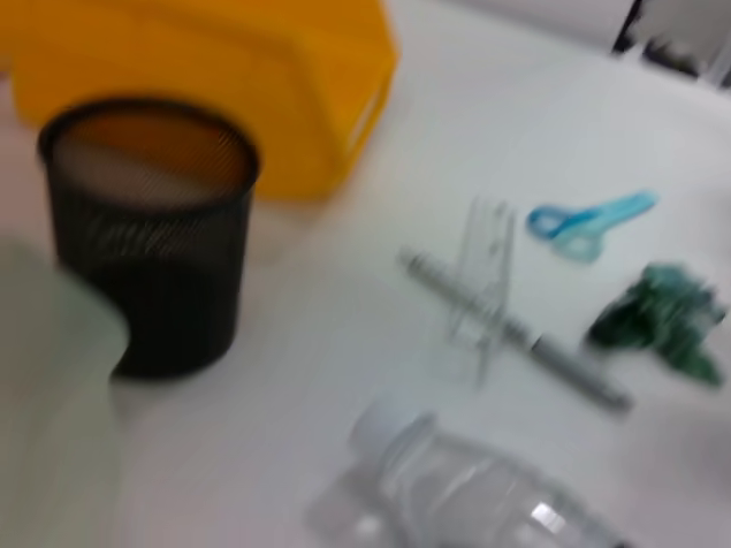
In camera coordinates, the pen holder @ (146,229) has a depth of 26 cm.
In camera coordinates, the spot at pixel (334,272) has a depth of 40 cm.
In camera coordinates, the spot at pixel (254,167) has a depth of 28 cm.
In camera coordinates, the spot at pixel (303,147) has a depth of 39 cm.
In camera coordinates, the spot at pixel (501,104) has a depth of 60 cm.
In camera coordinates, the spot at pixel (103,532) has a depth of 26 cm.
